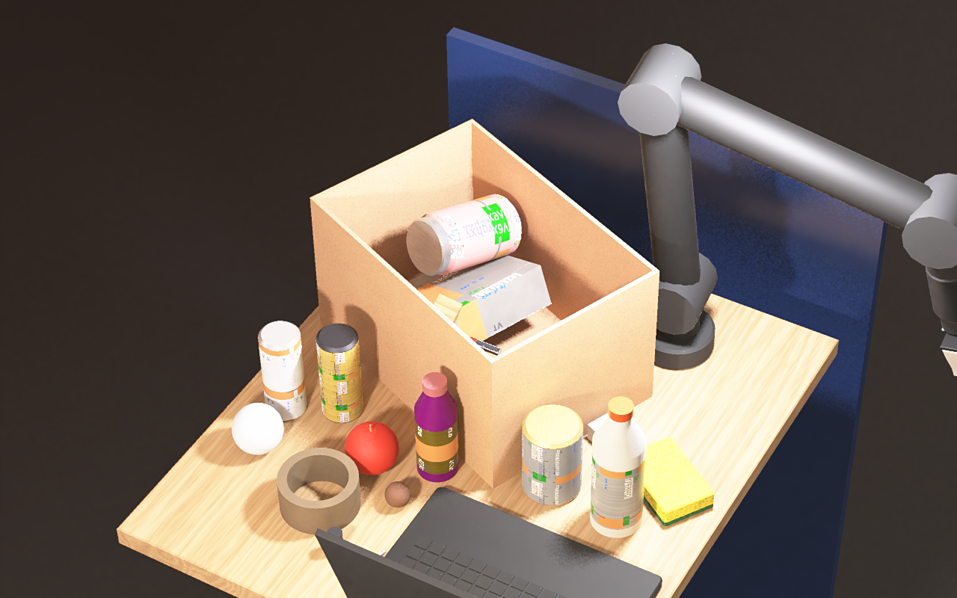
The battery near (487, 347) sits 2.90 m from the camera.
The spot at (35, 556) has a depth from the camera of 3.93 m.
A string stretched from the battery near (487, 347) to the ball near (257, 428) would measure 0.31 m.
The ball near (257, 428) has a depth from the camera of 2.83 m.
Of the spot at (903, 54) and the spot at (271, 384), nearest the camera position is the spot at (271, 384).
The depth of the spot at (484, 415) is 2.76 m.
